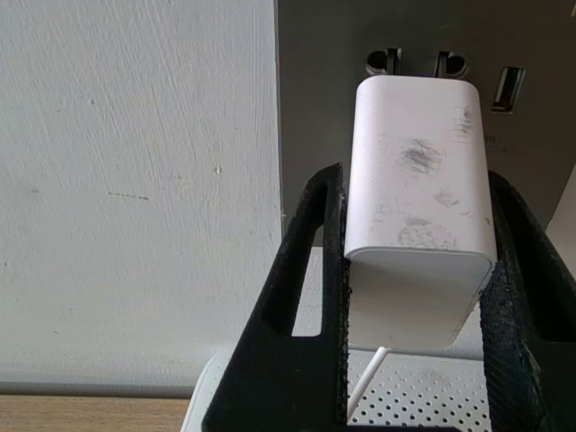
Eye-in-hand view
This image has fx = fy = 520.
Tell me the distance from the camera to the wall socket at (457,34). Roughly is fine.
12 centimeters
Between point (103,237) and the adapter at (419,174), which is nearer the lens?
the adapter at (419,174)
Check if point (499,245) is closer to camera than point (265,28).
yes
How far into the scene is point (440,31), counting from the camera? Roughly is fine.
12 centimeters
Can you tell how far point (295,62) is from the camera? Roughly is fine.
13 centimeters
